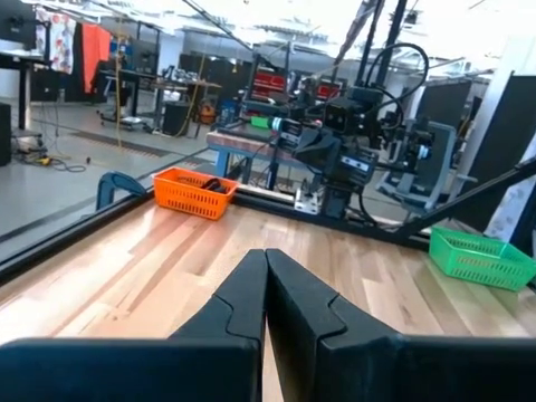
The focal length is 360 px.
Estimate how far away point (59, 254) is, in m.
0.466
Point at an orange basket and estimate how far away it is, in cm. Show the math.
Position in the image: (181, 195)
Endpoints: (155, 183), (229, 201)
Size in the image = sqrt((229 - 155)**2 + (201 - 183)**2) = 76 px
True size ~ 14.3 cm
Distance from the camera = focal length * true size / size in the image = 360 * 14.3 / 76 = 67.7 cm
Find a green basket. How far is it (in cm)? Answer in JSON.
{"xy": [476, 258], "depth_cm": 60.9}
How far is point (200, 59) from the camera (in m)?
5.073
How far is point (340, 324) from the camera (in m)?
0.062
